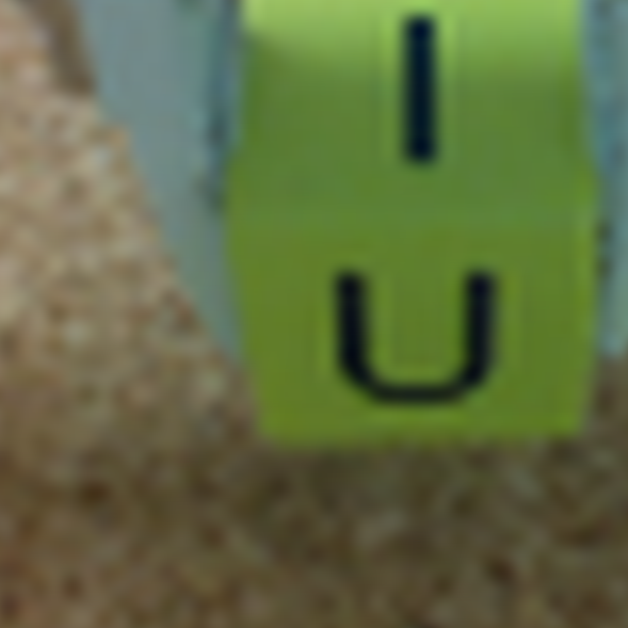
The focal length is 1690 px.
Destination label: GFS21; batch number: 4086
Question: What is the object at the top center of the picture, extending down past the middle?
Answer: A green block with black letters

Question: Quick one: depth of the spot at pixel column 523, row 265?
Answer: About 0.180 m from the camera.

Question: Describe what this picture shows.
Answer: A blurry close-up shows a green block-like object marked with a black vertical bar and a black U shape, with pale blue-grey material behind it and a speckled brown surface around it.

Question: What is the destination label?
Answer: GFS21

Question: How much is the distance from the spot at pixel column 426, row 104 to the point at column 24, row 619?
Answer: About 0.068 m.

